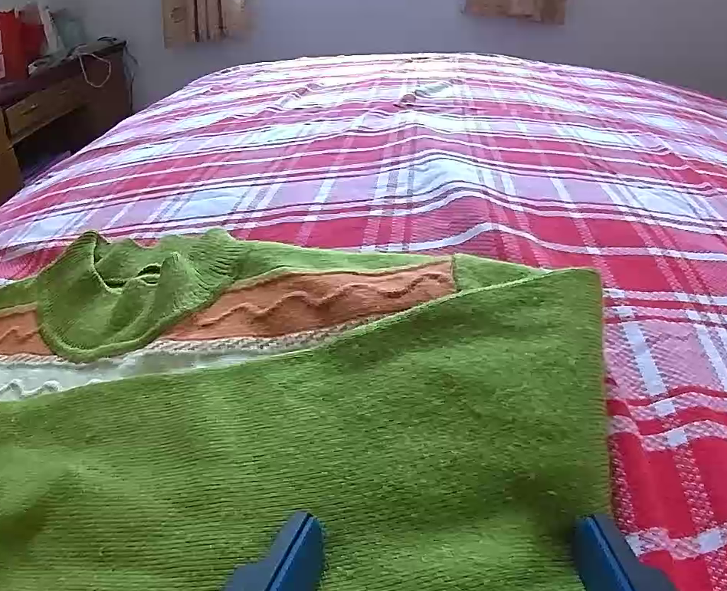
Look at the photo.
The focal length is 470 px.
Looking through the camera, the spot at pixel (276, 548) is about 9.0 cm away.
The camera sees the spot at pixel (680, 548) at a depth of 9.4 cm.
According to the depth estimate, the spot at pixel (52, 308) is 21.8 cm from the camera.
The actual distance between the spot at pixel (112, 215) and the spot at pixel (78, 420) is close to 21.8 cm.
